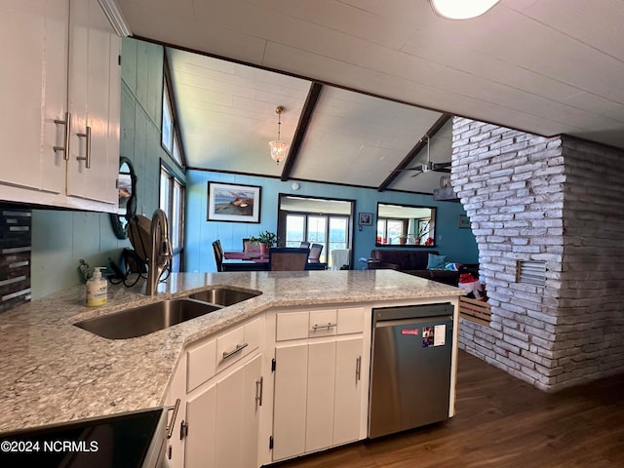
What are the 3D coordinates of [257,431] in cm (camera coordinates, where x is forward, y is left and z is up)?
(138, 28, -100)

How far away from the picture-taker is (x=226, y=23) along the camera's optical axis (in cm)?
119

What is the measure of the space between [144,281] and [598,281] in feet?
12.2

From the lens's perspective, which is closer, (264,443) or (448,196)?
(264,443)

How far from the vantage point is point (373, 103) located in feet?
14.1

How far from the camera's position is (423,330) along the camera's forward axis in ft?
5.56

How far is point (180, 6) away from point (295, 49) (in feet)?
1.67

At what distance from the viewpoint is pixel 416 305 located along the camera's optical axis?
171 centimetres

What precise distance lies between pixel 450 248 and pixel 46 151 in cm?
809

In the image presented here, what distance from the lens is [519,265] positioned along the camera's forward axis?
2.58 m

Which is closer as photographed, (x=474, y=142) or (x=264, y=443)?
(x=264, y=443)

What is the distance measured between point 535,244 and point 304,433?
2.48 metres

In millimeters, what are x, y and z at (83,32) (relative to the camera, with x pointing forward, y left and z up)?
(908, 768, 676)

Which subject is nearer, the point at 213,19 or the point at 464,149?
the point at 213,19

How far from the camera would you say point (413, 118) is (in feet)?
15.4

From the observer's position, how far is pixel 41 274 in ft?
3.85

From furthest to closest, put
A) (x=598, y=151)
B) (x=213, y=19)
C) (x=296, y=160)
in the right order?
(x=296, y=160) > (x=598, y=151) > (x=213, y=19)

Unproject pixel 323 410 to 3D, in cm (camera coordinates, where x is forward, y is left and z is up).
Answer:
(153, -6, -100)

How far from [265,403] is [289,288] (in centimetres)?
62

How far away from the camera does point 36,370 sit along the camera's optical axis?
2.22 ft

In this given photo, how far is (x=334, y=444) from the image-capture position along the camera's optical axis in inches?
61.7

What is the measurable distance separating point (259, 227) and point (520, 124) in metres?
4.75

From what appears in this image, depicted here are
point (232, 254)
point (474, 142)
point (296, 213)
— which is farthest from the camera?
point (296, 213)
